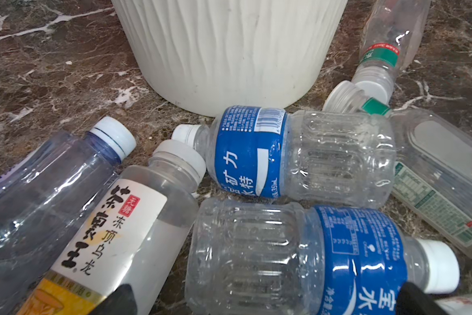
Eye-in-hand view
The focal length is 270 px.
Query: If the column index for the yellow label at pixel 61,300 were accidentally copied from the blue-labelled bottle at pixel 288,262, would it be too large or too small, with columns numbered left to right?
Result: too large
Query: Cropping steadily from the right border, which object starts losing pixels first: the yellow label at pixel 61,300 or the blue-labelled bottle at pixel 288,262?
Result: the blue-labelled bottle
